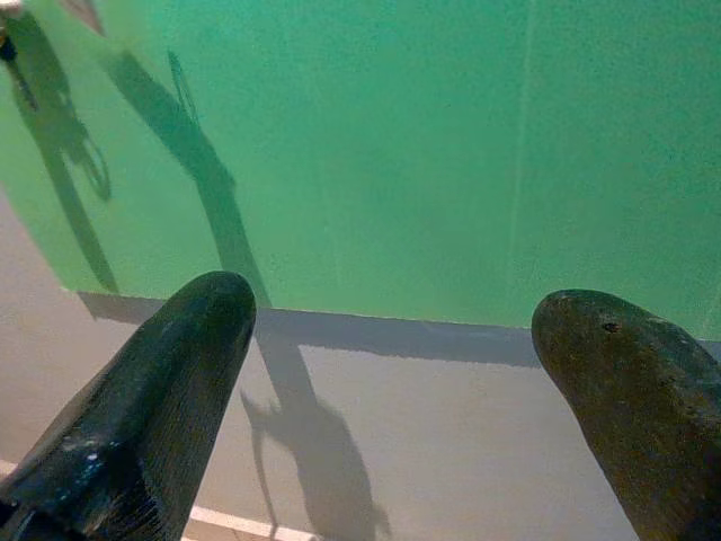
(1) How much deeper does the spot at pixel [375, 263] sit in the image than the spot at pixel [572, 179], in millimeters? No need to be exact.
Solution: 68 mm
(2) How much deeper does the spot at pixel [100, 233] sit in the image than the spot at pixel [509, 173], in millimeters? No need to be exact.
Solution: 116 mm
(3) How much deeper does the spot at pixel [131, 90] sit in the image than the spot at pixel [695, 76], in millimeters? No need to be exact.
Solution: 77 mm
